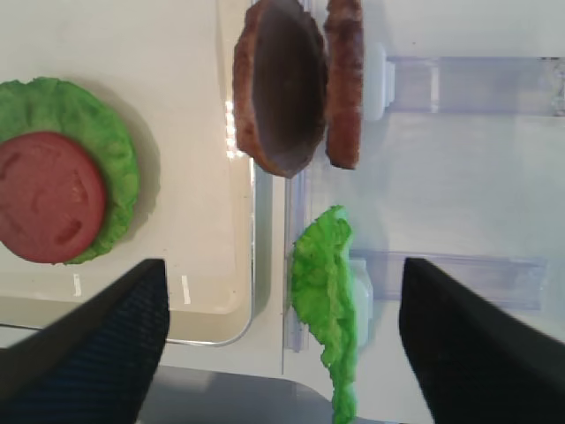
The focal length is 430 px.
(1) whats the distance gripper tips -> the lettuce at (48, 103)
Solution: 0.225 meters from the fingertips.
